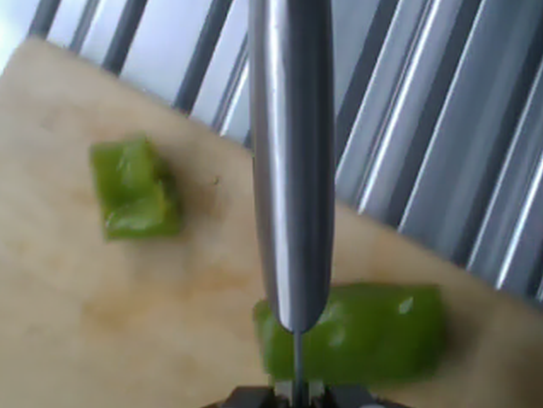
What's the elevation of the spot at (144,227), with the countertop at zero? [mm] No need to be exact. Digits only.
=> 39
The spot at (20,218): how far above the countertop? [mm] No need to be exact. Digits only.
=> 18
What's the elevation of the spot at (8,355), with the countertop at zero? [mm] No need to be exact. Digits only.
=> 17
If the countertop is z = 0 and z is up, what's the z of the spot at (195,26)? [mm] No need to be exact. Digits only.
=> 0
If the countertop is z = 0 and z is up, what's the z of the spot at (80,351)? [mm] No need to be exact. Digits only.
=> 17
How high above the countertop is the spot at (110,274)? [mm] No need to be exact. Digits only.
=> 18
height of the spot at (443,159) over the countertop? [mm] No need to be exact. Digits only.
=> 0
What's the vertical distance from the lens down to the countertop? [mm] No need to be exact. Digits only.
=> 385
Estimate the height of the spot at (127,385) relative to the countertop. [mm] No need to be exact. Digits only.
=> 17
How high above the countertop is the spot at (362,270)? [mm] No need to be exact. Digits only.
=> 17
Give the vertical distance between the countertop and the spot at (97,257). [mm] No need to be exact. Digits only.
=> 18
